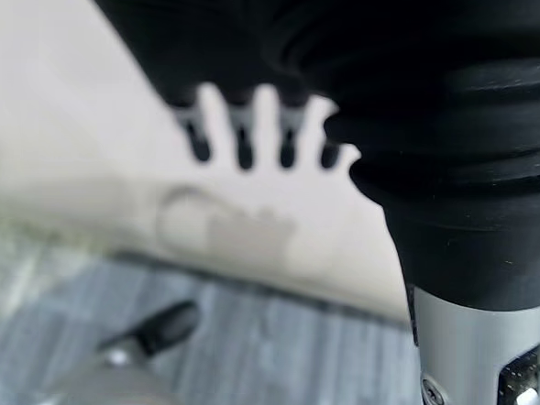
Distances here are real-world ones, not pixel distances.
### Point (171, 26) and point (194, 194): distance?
35.6 cm.

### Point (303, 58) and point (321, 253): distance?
47.1 cm.

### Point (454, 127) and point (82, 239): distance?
65.3 cm.

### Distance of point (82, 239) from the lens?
56.7 cm.

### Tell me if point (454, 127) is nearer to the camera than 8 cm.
Yes.

